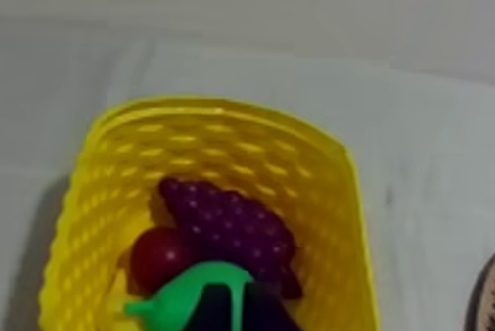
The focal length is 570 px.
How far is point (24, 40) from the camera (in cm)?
59.6
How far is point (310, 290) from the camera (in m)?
0.39
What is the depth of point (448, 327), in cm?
41.3
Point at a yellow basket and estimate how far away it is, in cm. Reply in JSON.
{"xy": [226, 141], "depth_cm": 42.5}
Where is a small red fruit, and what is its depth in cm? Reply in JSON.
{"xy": [165, 252], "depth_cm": 38.8}
